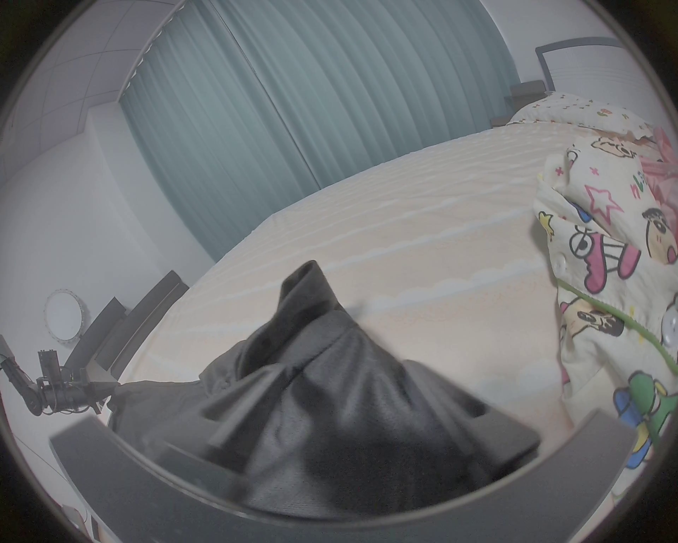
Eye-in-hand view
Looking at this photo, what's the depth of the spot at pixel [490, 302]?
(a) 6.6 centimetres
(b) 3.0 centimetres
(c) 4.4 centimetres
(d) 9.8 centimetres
(d)
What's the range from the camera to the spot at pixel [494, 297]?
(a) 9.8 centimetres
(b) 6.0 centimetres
(a)
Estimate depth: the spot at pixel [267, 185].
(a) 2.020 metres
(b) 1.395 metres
(b)
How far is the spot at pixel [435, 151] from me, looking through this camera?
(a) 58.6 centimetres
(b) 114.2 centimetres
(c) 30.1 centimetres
(a)
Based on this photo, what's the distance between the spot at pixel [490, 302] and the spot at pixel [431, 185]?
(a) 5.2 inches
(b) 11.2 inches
(b)
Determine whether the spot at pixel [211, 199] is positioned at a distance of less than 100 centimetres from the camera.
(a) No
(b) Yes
(a)
